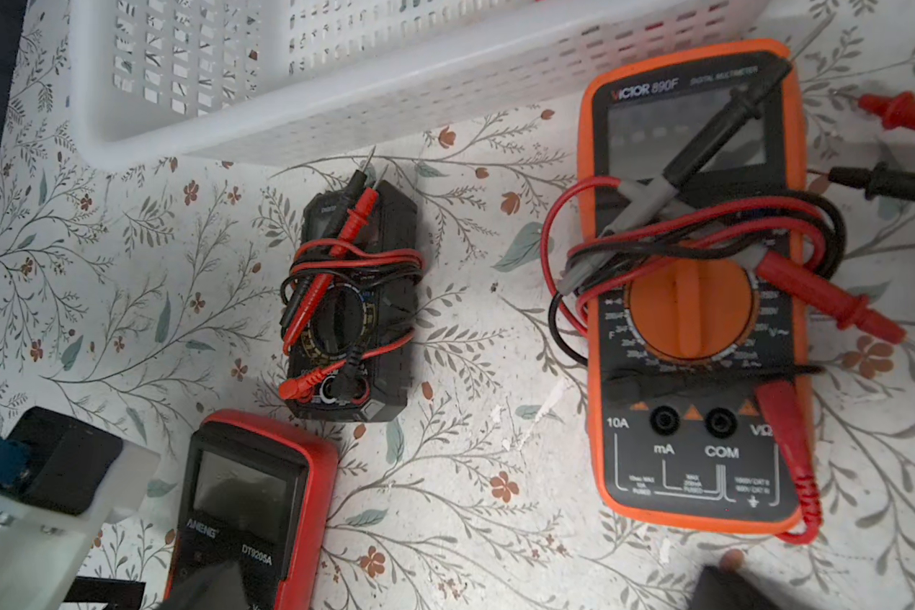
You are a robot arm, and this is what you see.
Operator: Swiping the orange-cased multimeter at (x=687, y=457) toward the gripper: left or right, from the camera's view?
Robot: left
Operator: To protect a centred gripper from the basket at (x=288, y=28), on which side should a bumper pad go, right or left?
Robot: left
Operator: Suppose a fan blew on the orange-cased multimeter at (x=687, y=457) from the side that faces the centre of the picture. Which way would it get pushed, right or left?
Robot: right
